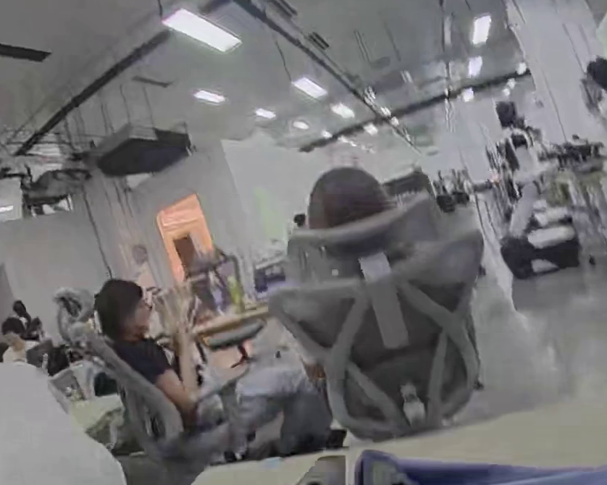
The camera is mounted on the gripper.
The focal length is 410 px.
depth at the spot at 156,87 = 7.24 m.
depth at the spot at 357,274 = 0.86 m.
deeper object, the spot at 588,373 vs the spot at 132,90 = The spot at 132,90.
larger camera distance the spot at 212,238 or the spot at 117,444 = The spot at 212,238.
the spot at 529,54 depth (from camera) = 4.75 m.
